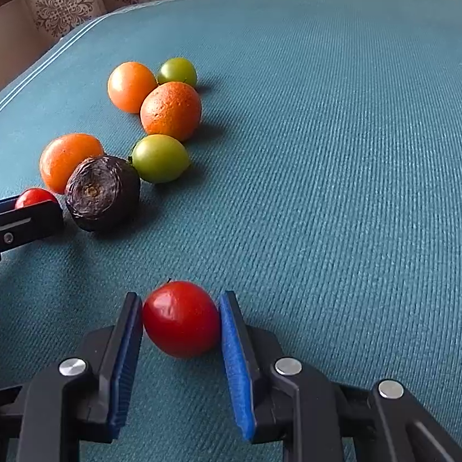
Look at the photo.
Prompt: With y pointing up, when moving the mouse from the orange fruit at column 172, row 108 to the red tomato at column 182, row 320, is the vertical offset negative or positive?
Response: Negative

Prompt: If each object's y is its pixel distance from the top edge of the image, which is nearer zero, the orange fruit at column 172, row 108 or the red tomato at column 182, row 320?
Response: The orange fruit

